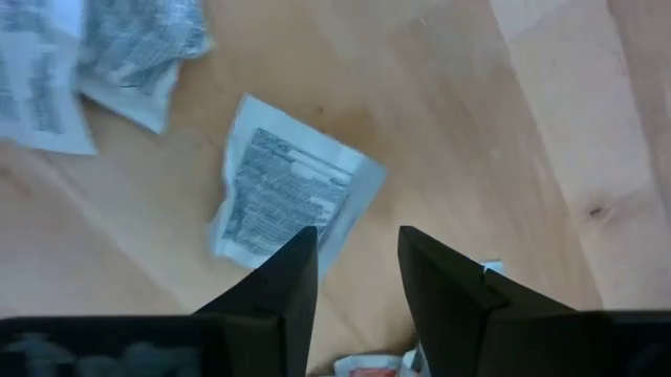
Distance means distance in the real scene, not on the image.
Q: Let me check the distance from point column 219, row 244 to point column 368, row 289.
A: roughly 5.6 cm
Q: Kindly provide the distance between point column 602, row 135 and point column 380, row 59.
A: It comes to 8.1 cm.
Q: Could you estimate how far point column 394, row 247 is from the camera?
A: Its depth is about 12.1 cm.
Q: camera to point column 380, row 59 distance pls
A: That's 9.7 cm.
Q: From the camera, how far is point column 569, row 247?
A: Approximately 13.0 cm.
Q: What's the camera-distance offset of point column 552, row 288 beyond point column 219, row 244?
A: I'd say 2.6 cm.
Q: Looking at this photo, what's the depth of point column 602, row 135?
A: Its depth is about 11.3 cm.
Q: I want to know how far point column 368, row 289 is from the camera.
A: About 12.7 cm.
